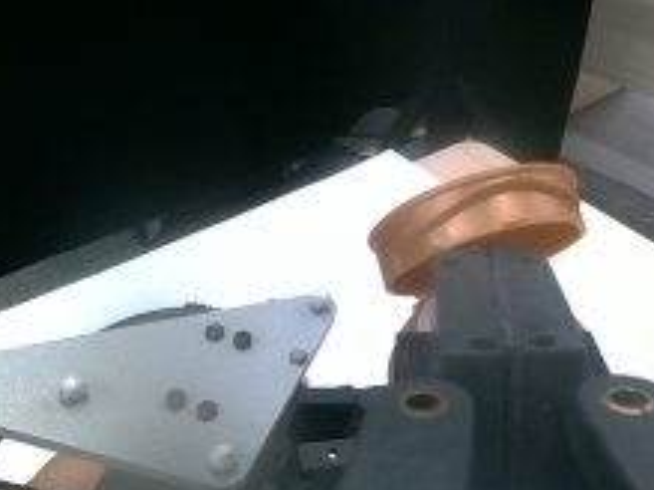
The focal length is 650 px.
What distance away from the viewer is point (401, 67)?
118.4 cm

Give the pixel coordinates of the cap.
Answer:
(479, 219)

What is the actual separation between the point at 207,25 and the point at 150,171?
249 mm

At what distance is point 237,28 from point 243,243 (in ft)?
1.932

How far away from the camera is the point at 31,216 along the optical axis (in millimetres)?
1045

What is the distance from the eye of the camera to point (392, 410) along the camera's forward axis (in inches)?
2.68

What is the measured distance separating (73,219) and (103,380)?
3.295ft

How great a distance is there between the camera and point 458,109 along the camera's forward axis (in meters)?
1.279

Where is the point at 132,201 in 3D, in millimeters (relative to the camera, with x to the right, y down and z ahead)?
(-305, -69, 1104)

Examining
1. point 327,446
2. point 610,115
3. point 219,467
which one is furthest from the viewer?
point 610,115

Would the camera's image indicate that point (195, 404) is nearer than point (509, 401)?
No

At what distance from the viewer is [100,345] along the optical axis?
141 millimetres

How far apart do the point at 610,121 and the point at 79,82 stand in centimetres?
154.2

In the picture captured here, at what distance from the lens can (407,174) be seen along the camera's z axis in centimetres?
58.2

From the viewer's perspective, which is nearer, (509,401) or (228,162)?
(509,401)

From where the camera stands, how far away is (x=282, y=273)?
499 millimetres

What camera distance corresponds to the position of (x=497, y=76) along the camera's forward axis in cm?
127.1

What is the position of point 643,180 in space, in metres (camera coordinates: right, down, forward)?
(0.860, -0.176, 1.662)
